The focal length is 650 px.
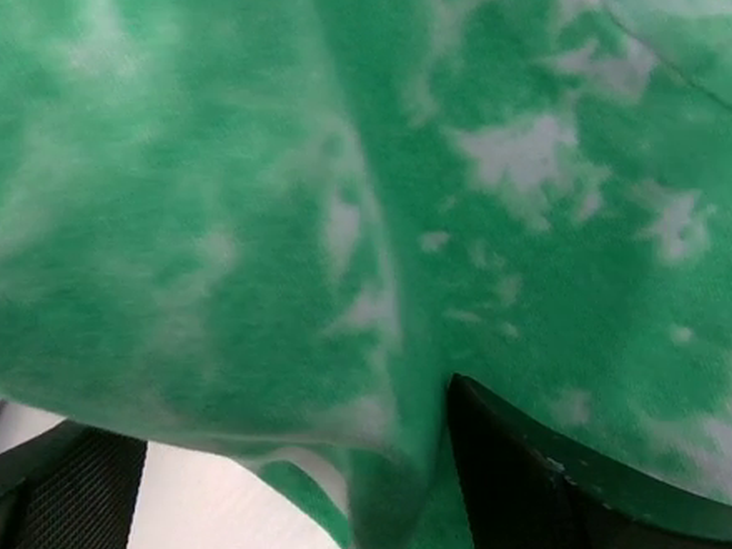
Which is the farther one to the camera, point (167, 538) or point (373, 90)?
point (167, 538)

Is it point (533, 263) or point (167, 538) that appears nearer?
point (533, 263)

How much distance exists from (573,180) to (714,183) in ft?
0.086

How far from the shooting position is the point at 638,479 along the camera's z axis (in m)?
0.091

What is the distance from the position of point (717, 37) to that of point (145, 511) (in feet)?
0.666

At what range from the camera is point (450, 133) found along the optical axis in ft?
0.481

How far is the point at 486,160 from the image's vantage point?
146mm

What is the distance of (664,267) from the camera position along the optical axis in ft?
0.446

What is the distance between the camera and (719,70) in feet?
0.453

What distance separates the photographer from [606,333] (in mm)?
139

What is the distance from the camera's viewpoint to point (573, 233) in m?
0.143

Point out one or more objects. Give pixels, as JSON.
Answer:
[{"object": "trousers", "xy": [356, 152]}]

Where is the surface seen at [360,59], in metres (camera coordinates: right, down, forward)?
(-0.002, -0.046, 0.141)

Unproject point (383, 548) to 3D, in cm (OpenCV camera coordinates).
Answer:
(0.4, 6.0, 14.1)

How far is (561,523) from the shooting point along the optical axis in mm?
88

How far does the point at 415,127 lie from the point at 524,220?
3.1cm

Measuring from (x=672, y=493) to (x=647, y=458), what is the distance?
0.156 ft
